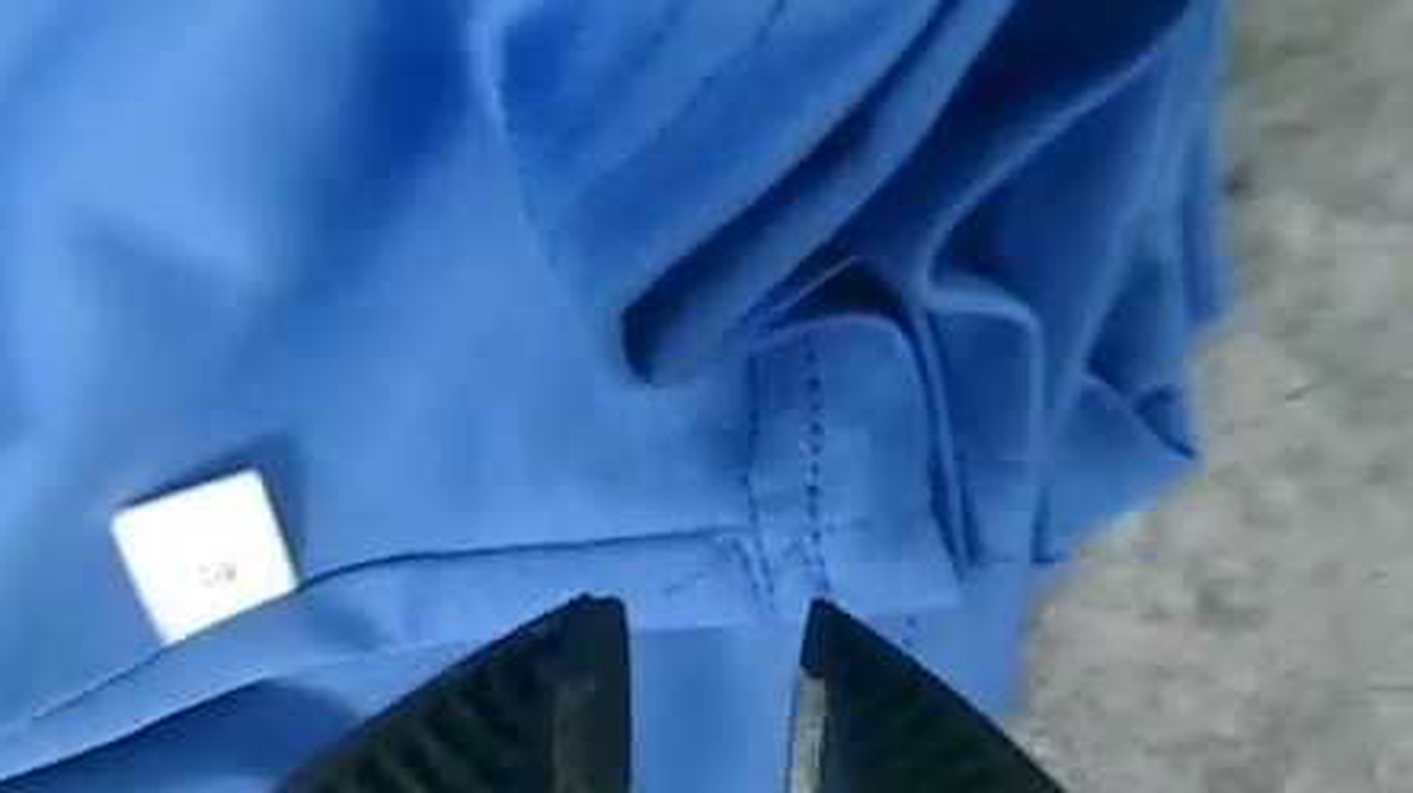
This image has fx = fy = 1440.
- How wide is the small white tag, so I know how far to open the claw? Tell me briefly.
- The small white tag: about 0.018 m.
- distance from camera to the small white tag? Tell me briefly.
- 0.162 m from the camera.
